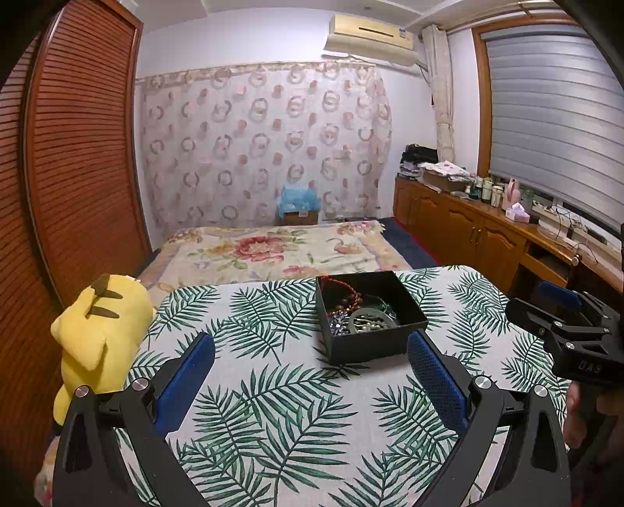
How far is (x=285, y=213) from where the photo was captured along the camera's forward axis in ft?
6.530

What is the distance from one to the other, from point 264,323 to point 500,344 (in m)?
0.387

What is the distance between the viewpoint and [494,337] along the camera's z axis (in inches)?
11.81

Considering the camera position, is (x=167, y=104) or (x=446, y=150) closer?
(x=167, y=104)

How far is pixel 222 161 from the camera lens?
1853mm

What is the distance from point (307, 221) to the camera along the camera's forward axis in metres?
1.990

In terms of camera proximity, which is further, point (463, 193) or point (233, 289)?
point (463, 193)

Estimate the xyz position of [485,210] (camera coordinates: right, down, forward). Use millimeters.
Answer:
(1141, -363, 1246)

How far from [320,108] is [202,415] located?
223.0 centimetres

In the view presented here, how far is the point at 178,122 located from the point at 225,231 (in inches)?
47.88

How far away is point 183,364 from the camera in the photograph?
8.1 centimetres

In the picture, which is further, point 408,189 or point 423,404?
point 408,189

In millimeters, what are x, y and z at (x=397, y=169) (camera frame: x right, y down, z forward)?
(874, -974, 2185)

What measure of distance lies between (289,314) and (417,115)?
8.080 feet

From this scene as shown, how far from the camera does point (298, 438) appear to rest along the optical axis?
20.0 centimetres

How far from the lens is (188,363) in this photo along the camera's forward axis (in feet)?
0.273

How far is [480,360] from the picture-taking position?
0.267 metres

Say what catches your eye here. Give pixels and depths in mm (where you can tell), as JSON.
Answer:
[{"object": "slatted wardrobe", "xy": [82, 156]}, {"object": "palm-leaf tablecloth", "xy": [273, 398], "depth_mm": 244}]
